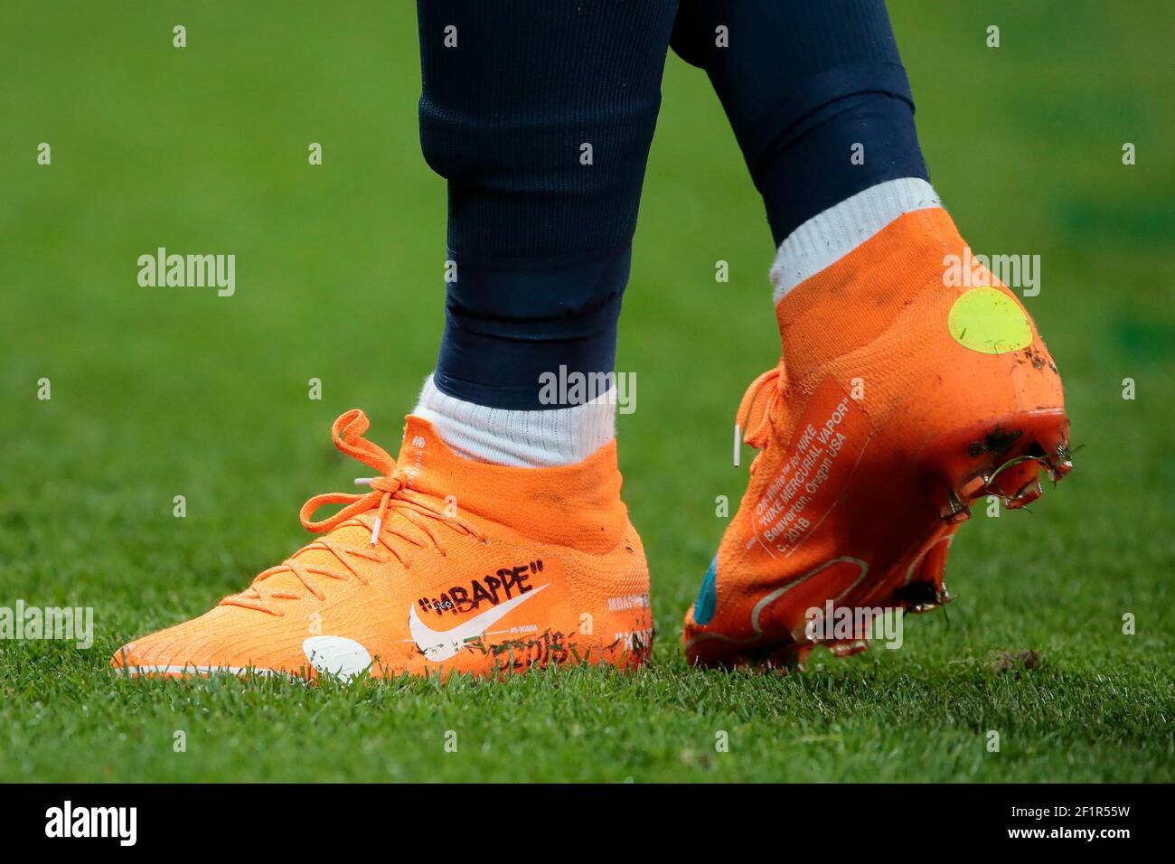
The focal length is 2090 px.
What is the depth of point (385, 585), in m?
1.099
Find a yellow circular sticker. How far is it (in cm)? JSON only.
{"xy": [988, 323], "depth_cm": 102.7}
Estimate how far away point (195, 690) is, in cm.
102.1
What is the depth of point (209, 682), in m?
1.028
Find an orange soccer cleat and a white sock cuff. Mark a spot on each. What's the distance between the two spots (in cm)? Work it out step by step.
Orange soccer cleat: pixel (436, 575), depth ≈ 110.8 cm
White sock cuff: pixel (518, 429), depth ≈ 111.4 cm
Difference in the image plane ≈ 8.9 cm
Depth difference = 111.4 − 110.8 = 0.6 cm
Total distance = √(difference in the image plane² + depth difference²) = √(8.9² + 0.6²) = 8.9 cm
